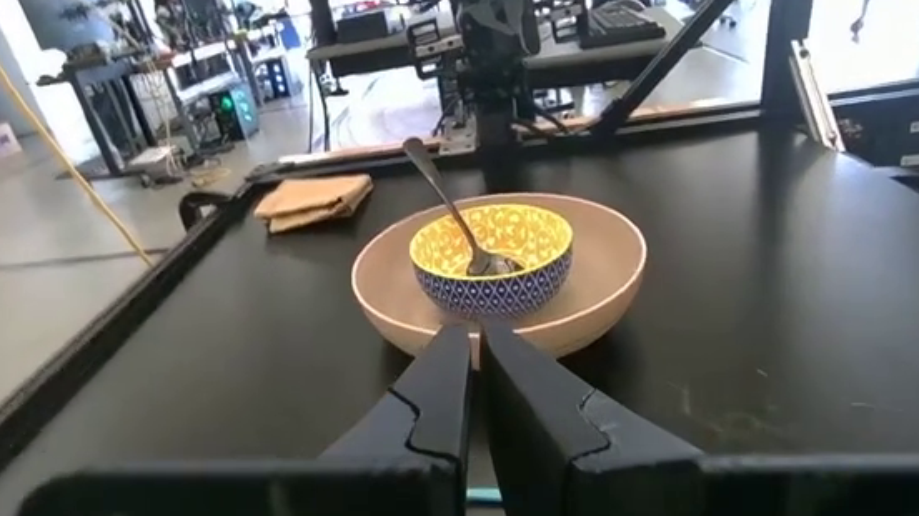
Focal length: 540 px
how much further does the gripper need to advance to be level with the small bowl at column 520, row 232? around 32.7 centimetres
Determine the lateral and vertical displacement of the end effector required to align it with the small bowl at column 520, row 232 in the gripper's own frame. 6.5 centimetres right; 7.7 centimetres down
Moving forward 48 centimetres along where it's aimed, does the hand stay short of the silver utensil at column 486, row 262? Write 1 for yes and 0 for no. 0
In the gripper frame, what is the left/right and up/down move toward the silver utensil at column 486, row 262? 3.5 centimetres right; 9.3 centimetres down
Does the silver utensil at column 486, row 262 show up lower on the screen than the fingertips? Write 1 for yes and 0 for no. 0
